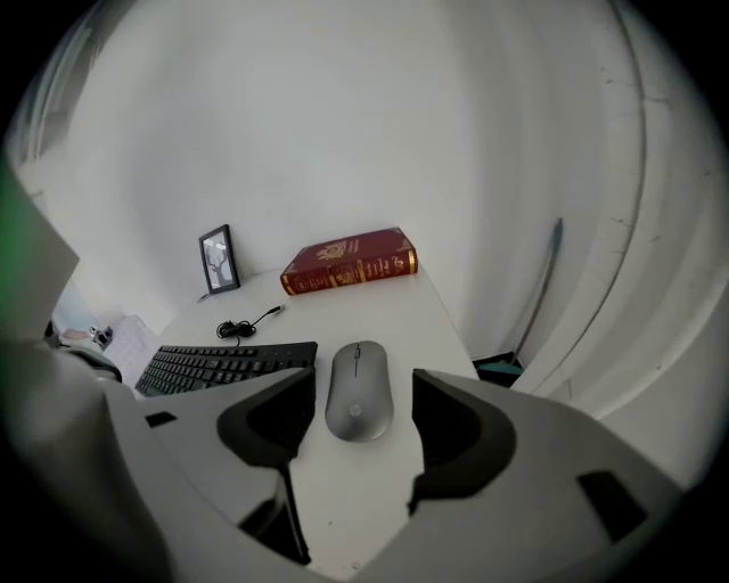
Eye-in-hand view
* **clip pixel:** Not in frame.
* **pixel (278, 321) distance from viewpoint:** 0.29 meters.
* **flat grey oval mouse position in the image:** (358, 399)
